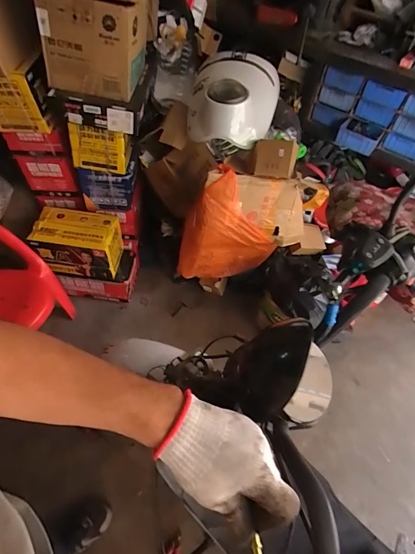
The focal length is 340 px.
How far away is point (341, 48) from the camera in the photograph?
173.6 cm

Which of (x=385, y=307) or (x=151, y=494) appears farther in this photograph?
(x=385, y=307)

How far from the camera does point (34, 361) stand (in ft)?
0.99

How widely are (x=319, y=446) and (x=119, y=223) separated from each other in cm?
124.2

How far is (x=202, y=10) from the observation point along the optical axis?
5.854ft

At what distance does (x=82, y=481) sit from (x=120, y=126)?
121.2 centimetres

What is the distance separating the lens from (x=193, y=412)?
1.043ft

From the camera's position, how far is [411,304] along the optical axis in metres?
0.57

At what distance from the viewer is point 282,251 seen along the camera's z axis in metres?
1.68

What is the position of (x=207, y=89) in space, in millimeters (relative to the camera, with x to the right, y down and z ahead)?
(1, -650, 1163)

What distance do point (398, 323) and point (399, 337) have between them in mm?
70

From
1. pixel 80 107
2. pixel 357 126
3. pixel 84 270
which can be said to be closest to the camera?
pixel 80 107

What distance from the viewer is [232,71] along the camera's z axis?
1.23 metres

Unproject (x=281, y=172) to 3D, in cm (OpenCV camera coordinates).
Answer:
(27.4, -38.3, 123.3)

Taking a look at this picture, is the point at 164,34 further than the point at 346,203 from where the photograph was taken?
Yes

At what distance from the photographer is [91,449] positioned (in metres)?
1.14

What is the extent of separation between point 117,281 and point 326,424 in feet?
3.49

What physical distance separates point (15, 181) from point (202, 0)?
1.32m

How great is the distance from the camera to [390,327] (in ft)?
5.70

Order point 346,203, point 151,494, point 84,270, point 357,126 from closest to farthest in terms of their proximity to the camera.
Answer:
1. point 346,203
2. point 151,494
3. point 84,270
4. point 357,126

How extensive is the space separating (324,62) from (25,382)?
6.752ft

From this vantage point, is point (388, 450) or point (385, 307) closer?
point (388, 450)

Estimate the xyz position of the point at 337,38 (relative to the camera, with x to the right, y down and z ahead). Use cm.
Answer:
(68.6, -125.5, 176.7)
